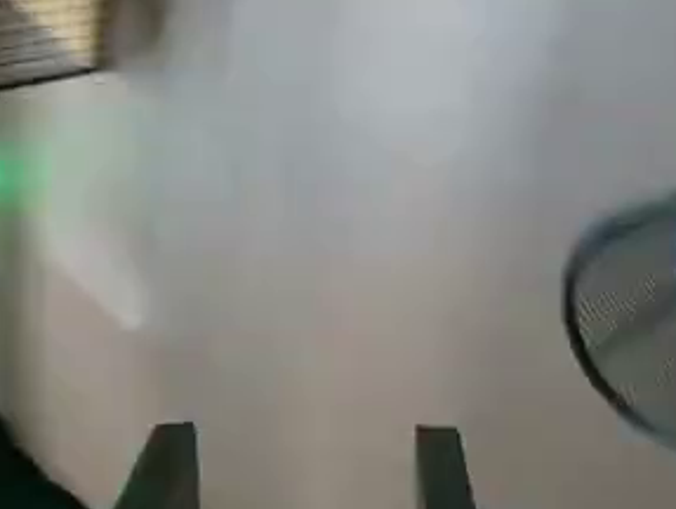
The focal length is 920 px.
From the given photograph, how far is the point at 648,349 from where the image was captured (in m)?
0.363

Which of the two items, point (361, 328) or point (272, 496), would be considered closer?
point (361, 328)

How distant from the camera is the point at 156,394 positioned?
2.738ft

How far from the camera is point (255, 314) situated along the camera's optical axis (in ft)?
2.230

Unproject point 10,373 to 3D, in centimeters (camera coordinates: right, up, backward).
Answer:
(-38.5, -13.7, -110.2)

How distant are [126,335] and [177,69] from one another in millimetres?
291

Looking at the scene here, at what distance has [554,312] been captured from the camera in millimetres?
474

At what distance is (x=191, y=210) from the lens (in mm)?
700

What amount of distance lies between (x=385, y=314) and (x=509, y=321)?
98mm

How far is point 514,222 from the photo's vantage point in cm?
47.3

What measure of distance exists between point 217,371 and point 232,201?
157mm

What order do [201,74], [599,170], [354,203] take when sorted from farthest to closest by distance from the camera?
[201,74] → [354,203] → [599,170]

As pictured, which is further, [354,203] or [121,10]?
[121,10]

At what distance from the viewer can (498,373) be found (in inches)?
20.33

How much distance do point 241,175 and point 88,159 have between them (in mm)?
222

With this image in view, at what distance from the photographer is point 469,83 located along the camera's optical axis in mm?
465

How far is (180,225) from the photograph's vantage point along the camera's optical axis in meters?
0.718

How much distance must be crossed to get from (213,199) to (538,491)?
1.002ft

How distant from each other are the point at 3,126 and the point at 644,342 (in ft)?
2.417

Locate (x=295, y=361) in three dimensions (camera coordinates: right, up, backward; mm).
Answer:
(-30, -74, -659)

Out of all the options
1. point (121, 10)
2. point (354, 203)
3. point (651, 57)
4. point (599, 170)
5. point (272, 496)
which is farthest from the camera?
point (272, 496)

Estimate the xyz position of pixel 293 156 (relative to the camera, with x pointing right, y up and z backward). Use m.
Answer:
(-0.029, 0.064, -0.590)
